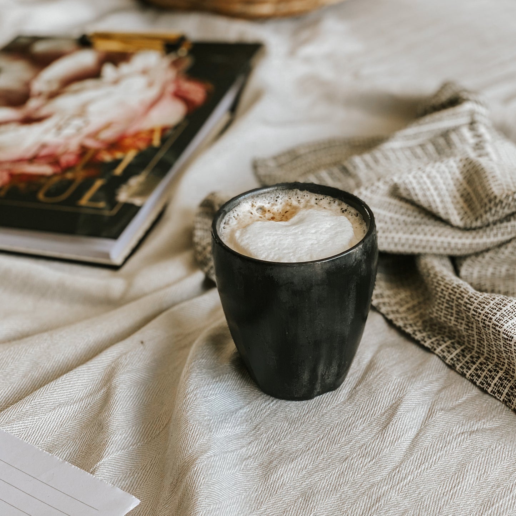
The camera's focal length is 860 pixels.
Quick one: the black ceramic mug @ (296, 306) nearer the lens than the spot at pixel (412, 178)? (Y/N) Y
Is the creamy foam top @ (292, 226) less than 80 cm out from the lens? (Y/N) Y
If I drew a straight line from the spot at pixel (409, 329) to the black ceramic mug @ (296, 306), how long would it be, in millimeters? roughly 119 mm
